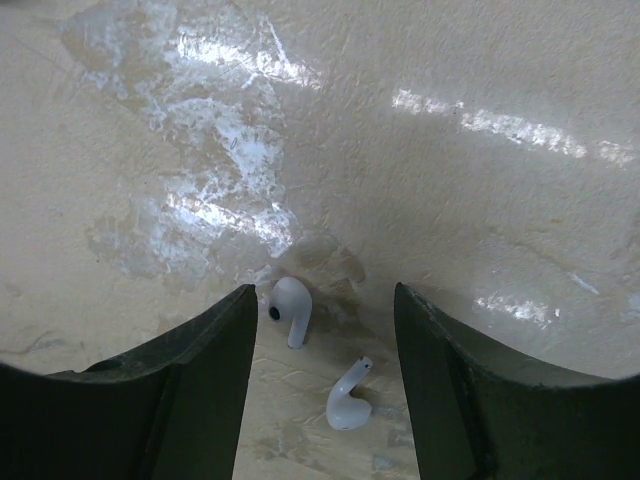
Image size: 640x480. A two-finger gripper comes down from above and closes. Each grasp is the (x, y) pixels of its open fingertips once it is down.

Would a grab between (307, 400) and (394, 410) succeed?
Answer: Yes

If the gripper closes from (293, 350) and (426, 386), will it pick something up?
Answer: No

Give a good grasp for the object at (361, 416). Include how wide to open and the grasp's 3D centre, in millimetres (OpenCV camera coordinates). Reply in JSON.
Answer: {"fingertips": [[287, 384], [414, 422]], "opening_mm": 55, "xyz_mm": [9, 66, 166]}

